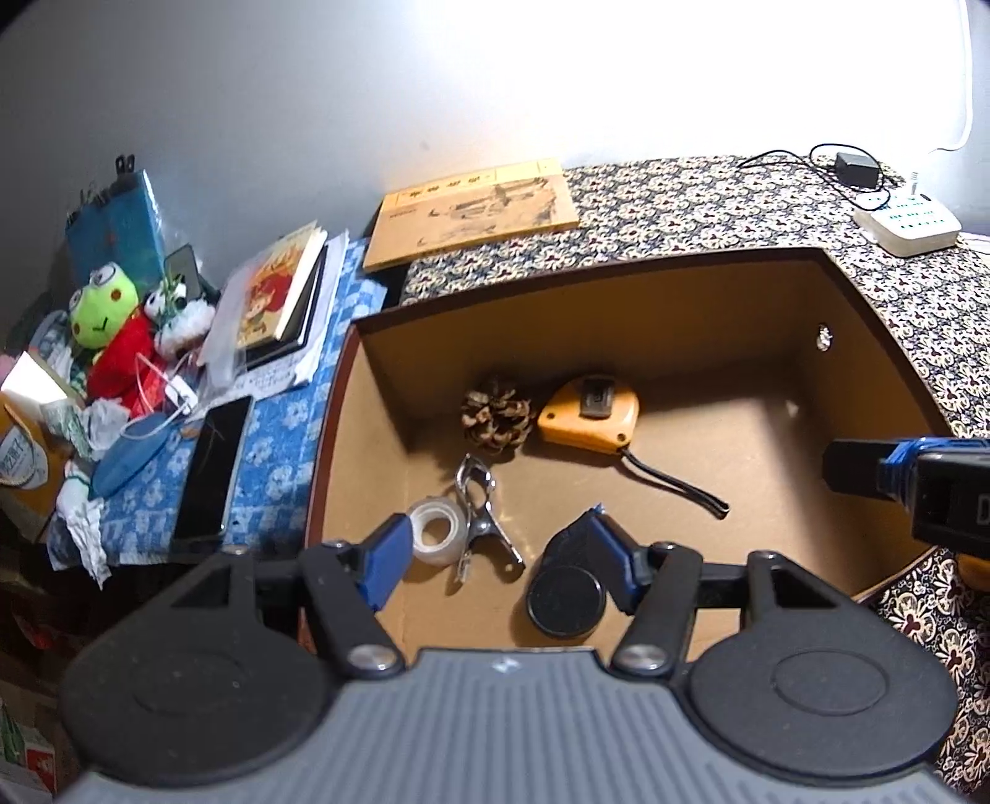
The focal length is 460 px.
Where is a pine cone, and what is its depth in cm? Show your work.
Pixel: (496, 420)
Endpoints: (464, 399), (529, 432)
Size in the image = √((529 - 464)² + (432 - 399)²) = 73 px
Real size ≈ 4.8 cm
Depth = focal length · real size / size in the image = 460 · 4.8 / 73 = 30.2 cm
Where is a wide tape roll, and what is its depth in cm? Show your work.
Pixel: (431, 509)
Endpoints: (434, 497), (443, 566)
Size in the image = √((443 - 434)² + (566 - 497)²) = 70 px
Real size ≈ 4.4 cm
Depth = focal length · real size / size in the image = 460 · 4.4 / 70 = 28.9 cm
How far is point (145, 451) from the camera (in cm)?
41.5
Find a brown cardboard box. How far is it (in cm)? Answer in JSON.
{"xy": [713, 336], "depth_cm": 29.6}
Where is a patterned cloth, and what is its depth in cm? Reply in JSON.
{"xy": [270, 503], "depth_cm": 35.1}
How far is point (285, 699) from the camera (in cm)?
4.6
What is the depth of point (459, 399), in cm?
33.4
